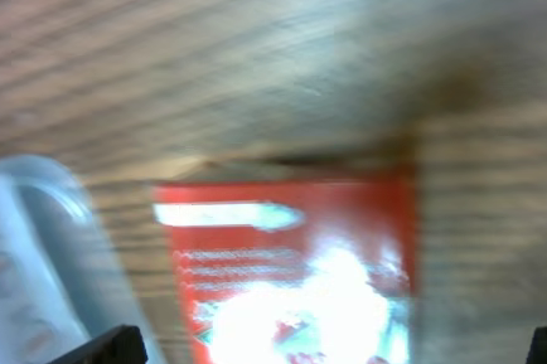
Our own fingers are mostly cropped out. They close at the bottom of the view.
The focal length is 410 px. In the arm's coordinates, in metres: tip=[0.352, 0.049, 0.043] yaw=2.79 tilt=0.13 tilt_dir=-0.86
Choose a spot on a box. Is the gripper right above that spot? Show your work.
Box: at (290, 302)
Going straight down, the gripper lands at: (338, 297)
Gap right in the picture ≈ -0.013 m
Gap up in the picture ≈ -0.004 m
Picture right, in the arm's axes = (cos(yaw), sin(yaw)) = (cos(2.79), sin(2.79)) = (-0.939, 0.344)
Picture up, in the arm's axes = (-sin(yaw), cos(yaw)) = (-0.344, -0.939)
Move = gap right × picture right + gap up × picture up = -0.013 × (-0.939, 0.344) + (-0.004) × (-0.344, -0.939) = (0.014, -0.001) m
Goal = tip + move = (0.352, 0.049) + (0.014, -0.001) = (0.366, 0.048) m
Length of the move = √(0.014² + (-0.001)²) = 0.014 m
Lined up (within 0.02 m)? 0.014 < 0.02, so yes
